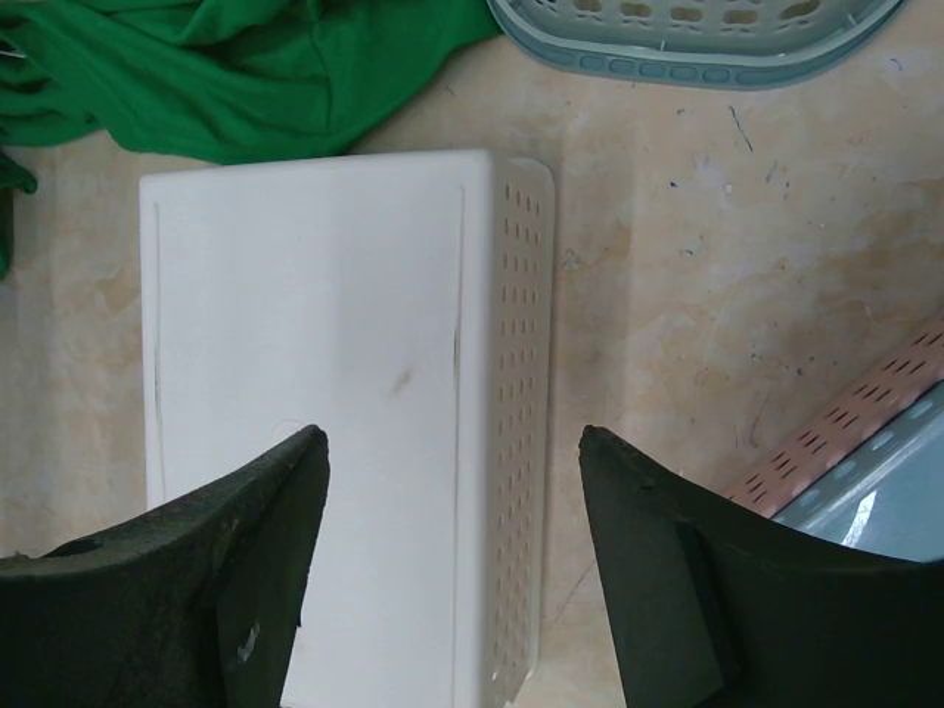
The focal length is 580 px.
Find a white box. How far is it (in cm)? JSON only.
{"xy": [310, 369], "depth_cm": 26.4}
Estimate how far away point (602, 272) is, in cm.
30.0
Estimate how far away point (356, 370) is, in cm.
25.6
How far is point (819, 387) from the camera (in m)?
0.272
